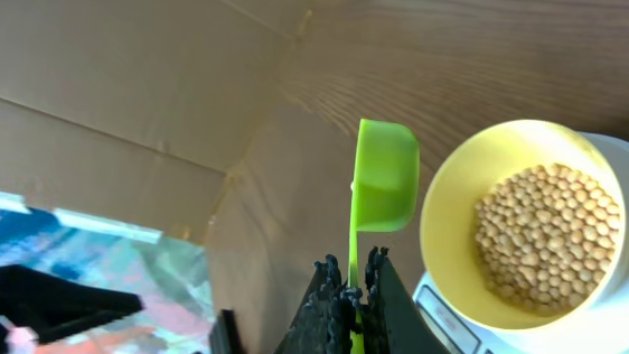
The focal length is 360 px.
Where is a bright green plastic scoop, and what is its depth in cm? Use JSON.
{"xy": [386, 170], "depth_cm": 12.2}
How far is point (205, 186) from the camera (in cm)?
94.0
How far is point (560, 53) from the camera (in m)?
0.31
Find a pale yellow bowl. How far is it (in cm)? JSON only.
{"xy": [520, 145], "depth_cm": 23.1}
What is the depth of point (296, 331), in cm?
6.4
